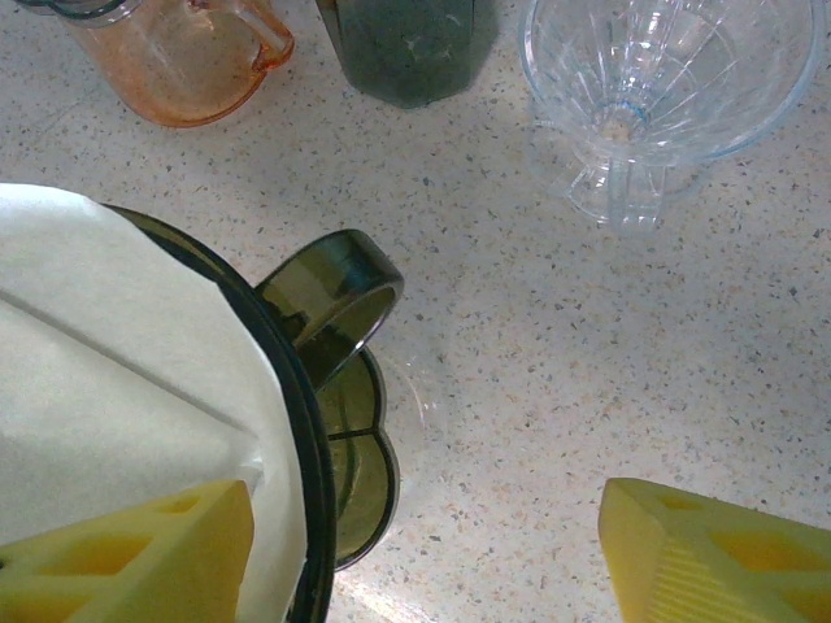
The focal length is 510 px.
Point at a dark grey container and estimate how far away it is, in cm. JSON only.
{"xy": [409, 39], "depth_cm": 22.8}
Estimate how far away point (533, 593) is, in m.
0.24
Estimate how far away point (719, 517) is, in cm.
7.3
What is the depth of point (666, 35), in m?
0.21
